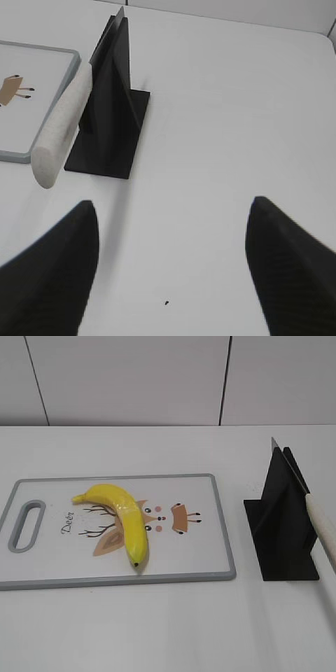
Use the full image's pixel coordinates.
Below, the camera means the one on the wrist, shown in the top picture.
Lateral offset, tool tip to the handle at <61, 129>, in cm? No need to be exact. Approximately 8 cm left.
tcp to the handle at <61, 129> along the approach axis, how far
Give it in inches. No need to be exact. About 6 in.
